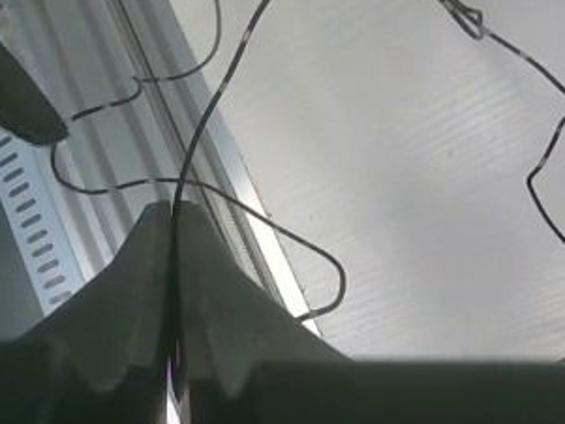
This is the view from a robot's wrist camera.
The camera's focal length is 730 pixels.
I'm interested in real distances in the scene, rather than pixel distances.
the point at x=428, y=60 to the point at x=216, y=209 dist:
0.144 metres
measured depth of the point at x=513, y=263:
0.390 metres
the point at x=216, y=209 camera range:
0.435 metres
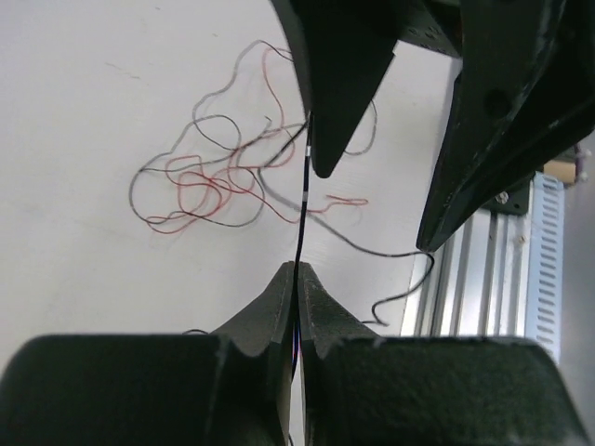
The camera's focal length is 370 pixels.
the point at x=226, y=332 to the point at x=18, y=62 dist:
0.617 metres
measured depth of the point at x=567, y=77:
0.079 metres
the point at x=18, y=62 camera range:
0.513 metres
